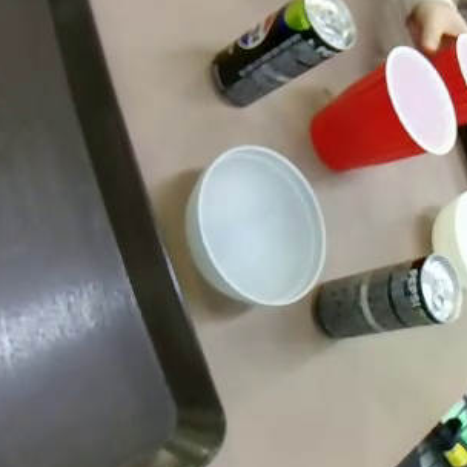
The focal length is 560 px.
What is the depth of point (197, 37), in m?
0.448
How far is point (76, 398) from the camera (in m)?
0.320
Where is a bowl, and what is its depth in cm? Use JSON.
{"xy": [255, 225], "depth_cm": 42.3}
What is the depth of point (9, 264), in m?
0.302
